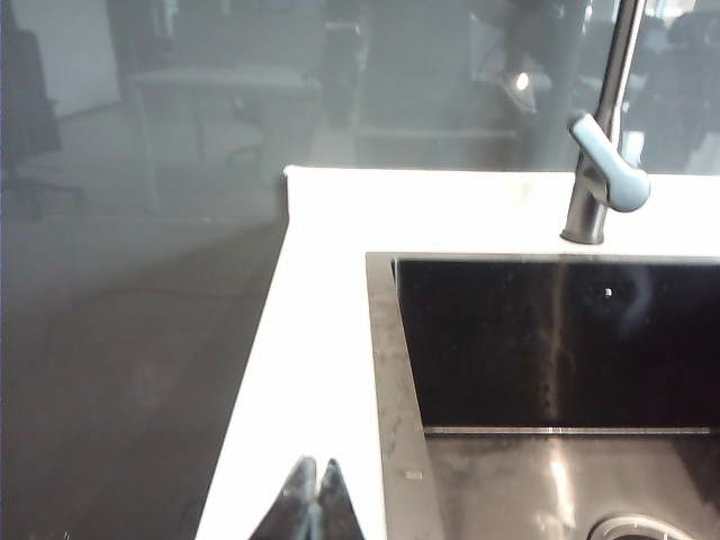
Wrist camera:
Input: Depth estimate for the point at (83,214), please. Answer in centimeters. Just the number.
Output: 62.3
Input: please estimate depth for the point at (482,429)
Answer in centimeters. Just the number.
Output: 56.5
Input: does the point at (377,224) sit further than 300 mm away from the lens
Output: yes
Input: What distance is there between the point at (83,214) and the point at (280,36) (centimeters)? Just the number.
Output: 31.9
